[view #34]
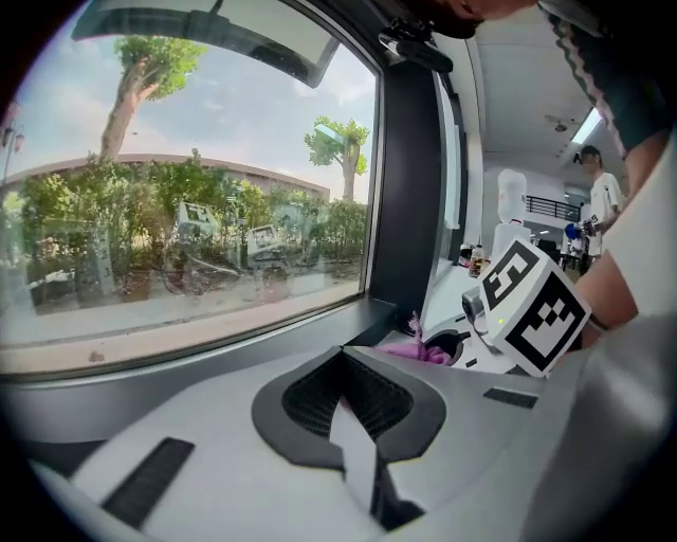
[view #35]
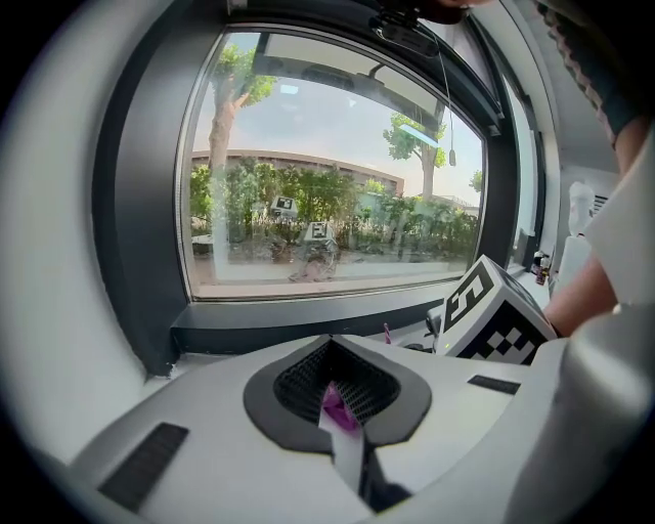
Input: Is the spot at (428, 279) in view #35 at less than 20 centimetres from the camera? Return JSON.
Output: {"value": false}
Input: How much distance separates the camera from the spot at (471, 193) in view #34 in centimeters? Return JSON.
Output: {"value_cm": 186.4}
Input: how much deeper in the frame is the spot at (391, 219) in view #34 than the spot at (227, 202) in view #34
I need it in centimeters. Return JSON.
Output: {"value_cm": 14.8}
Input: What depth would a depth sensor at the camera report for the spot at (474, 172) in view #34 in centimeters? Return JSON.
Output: {"value_cm": 175.4}
